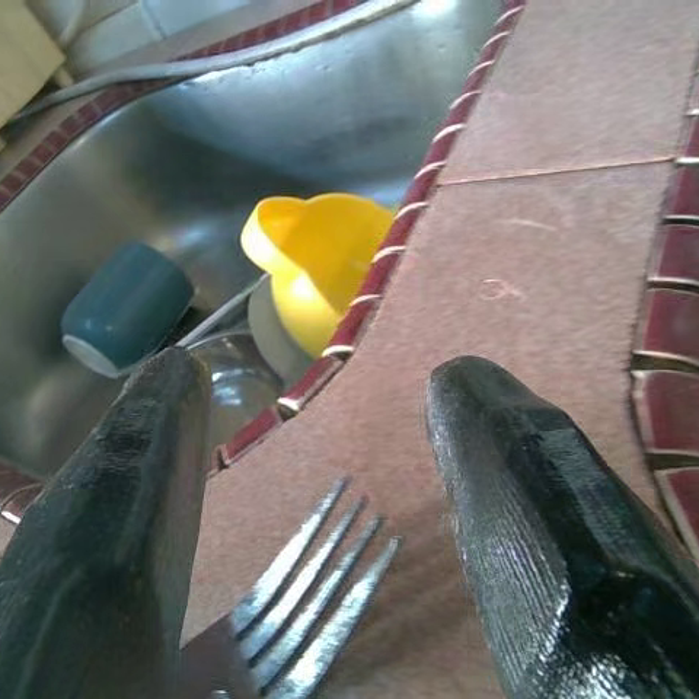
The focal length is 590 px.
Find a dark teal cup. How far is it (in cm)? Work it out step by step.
Location: (137, 297)
Edge pixels: (83, 363), (168, 259)
Apparent span = √((168 − 83)² + (363 − 259)²) = 134 px
True span ≈ 10.6 cm
Distance from the camera = focal length × true span ÷ apparent span = 590 × 10.6 ÷ 134 = 46.7 cm
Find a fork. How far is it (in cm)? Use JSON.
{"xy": [273, 648], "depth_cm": 10.6}
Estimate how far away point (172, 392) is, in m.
0.088
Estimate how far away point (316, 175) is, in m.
0.455
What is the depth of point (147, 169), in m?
0.524
